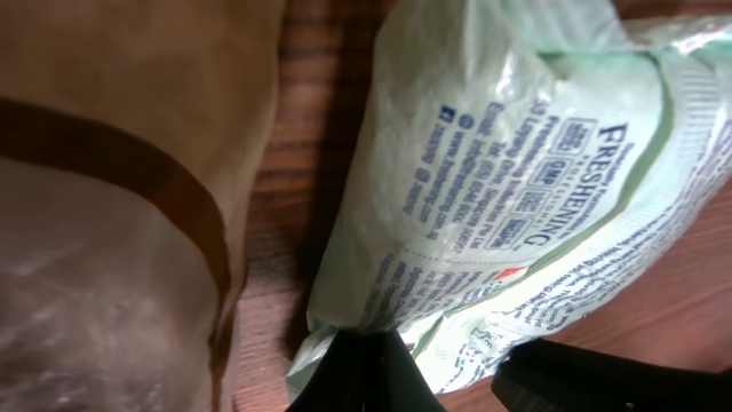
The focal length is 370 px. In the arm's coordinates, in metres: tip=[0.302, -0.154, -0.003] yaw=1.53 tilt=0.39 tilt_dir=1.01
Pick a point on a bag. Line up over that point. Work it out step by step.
Bag: at (138, 92)
Spot straight below the gripper: (352, 309)
Gap right in the image ≈ -0.029 m
Gap up in the image ≈ 0.069 m
Image right, in the arm's axes = (cos(yaw), sin(yaw)) = (cos(1.53), sin(1.53)) = (0.041, 0.999)
Image up, in the arm's axes = (-sin(yaw), cos(yaw)) = (-0.999, 0.041)
Move = gap right · image right + gap up · image up = -0.029 · (0.041, 0.999) + 0.069 · (-0.999, 0.041) = (-0.070, -0.026) m
Target = tip + move = (0.302, -0.154) + (-0.070, -0.026) = (0.232, -0.180) m
Length of the move = √((-0.070)² + (-0.026)²) = 0.075 m
Lined up before the move (within 0.02 m)? 0.075 ≥ 0.02, so no
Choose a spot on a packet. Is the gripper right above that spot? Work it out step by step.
Packet: at (540, 167)
Spot straight below the gripper: (352, 309)
Gap right in the image ≈ 0.022 m
Gap up in the image ≈ 0.056 m
Image right, in the arm's axes = (cos(yaw), sin(yaw)) = (cos(1.53), sin(1.53)) = (0.041, 0.999)
Image up, in the arm's axes = (-sin(yaw), cos(yaw)) = (-0.999, 0.041)
Move = gap right · image right + gap up · image up = 0.022 · (0.041, 0.999) + 0.056 · (-0.999, 0.041) = (-0.055, 0.024) m
Target = tip + move = (0.302, -0.154) + (-0.055, 0.024) = (0.247, -0.130) m
Length of the move = √((-0.055)² + 0.024²) = 0.060 m
Lined up (within 0.02 m)? 0.060 ≥ 0.02, so no
